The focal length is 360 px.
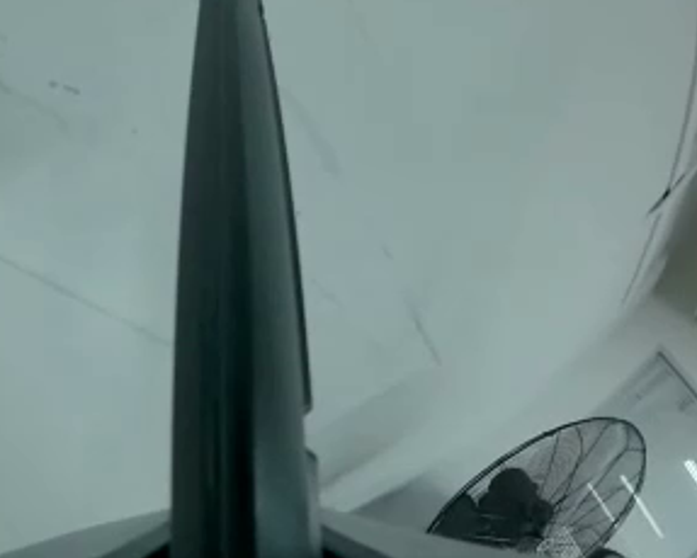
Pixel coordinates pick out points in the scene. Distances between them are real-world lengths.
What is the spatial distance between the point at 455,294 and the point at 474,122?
14.83 inches

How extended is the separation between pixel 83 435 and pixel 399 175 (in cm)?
63.3

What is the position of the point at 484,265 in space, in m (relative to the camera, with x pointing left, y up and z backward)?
(-0.281, 0.030, -0.780)

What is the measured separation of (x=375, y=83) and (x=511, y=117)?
263 mm

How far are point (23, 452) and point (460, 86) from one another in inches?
33.59

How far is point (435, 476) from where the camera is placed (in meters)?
2.120

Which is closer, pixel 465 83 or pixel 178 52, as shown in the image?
pixel 178 52

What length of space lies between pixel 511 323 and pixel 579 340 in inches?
43.25

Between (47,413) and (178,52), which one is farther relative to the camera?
(47,413)

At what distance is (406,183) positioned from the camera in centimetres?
51.3

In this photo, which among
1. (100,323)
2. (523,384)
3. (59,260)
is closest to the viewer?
(59,260)

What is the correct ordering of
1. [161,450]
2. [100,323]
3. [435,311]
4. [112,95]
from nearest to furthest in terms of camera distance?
[112,95]
[100,323]
[161,450]
[435,311]

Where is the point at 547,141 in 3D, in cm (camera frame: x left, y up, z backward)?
(-35.4, 23.9, -63.5)

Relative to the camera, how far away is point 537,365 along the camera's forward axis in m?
1.693

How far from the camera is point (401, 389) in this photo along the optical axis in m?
0.993

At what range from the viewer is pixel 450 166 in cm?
53.9

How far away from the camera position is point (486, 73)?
470mm

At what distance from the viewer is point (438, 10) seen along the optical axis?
378mm

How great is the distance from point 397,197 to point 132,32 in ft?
1.237

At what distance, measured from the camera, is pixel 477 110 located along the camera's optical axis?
0.500m

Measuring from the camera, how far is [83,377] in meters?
0.399

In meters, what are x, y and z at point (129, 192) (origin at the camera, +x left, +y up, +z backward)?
(0.205, 0.090, -0.309)

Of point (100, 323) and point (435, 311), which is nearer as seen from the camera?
point (100, 323)
